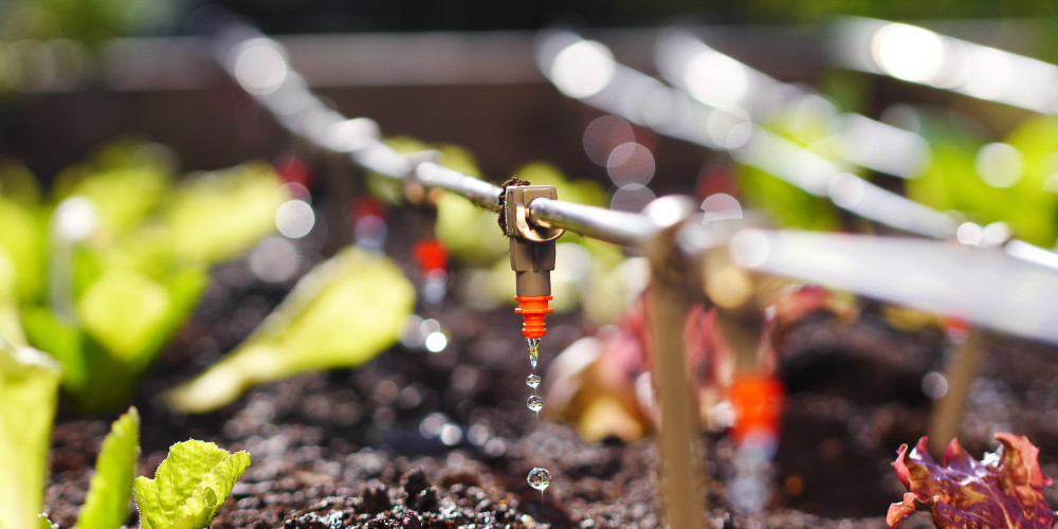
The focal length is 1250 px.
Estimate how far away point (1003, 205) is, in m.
0.604
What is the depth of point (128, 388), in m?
0.500
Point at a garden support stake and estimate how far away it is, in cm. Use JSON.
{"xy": [956, 386], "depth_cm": 41.9}
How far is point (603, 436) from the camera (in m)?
0.476
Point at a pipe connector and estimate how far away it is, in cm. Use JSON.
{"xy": [530, 253], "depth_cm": 31.4}
